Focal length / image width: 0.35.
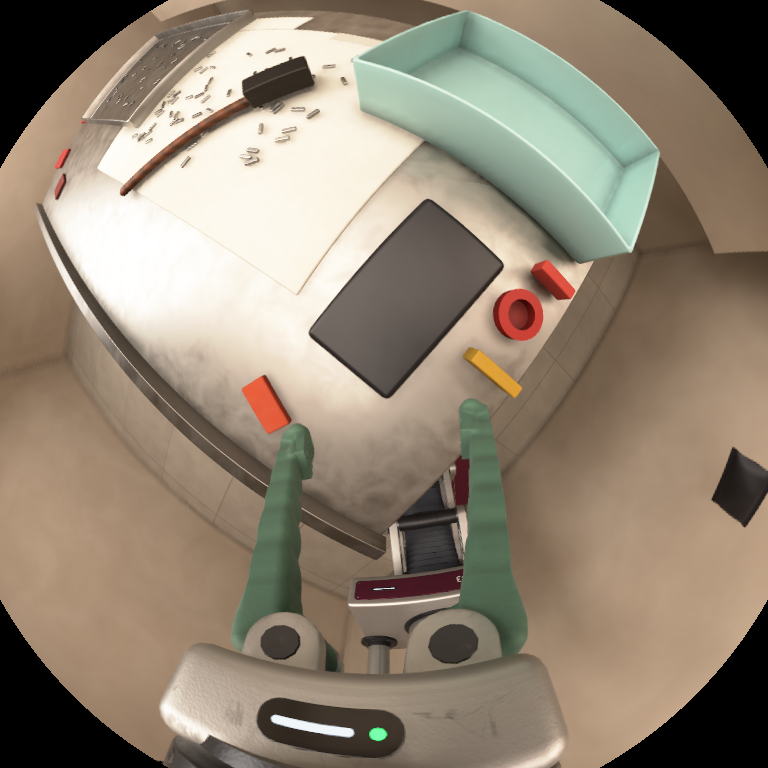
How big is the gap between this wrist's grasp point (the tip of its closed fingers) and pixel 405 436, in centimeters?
26.4

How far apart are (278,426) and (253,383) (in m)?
0.081

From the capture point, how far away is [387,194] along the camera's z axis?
0.337 metres

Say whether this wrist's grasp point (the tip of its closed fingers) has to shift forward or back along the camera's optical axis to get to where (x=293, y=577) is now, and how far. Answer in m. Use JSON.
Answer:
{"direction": "back", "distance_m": 0.111}

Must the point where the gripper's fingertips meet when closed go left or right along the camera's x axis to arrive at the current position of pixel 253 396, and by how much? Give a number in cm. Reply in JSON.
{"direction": "left", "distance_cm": 21.3}

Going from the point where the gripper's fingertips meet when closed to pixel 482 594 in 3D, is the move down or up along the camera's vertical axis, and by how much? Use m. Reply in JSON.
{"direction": "down", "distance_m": 0.017}

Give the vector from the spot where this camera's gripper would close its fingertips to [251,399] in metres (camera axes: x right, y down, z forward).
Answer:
(-0.218, -0.004, 0.227)

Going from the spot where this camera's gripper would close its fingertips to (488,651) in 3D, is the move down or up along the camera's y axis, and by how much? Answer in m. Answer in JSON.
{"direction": "down", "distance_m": 0.019}

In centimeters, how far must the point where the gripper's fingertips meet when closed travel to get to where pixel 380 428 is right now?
25.6

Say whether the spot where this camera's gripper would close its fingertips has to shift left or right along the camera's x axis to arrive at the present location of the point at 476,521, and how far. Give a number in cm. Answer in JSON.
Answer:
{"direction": "right", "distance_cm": 2.7}

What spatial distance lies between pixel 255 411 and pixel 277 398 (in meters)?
0.046

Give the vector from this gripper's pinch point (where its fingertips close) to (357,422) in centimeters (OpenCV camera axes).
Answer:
(-4.3, 3.3, 25.1)

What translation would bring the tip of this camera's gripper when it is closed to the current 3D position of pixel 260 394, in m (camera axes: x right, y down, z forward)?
(-0.199, -0.012, 0.225)

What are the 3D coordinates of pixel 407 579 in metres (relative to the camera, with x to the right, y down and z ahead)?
(0.048, 0.400, 0.440)

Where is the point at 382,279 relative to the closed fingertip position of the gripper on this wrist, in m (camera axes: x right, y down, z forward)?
(-0.002, -0.175, 0.179)

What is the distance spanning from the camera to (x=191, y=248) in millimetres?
354

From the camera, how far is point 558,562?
708 mm

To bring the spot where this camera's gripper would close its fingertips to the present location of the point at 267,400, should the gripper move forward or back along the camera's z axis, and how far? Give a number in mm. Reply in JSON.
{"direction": "forward", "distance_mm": 227}

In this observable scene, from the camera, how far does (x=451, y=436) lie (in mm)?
425
